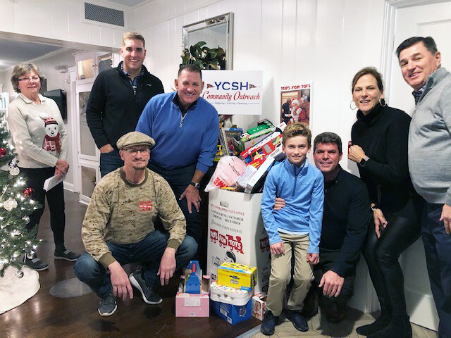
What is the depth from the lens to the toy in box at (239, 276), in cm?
204.9
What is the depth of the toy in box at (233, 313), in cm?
207.4
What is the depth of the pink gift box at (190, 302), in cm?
210.2
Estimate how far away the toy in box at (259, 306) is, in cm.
213.5
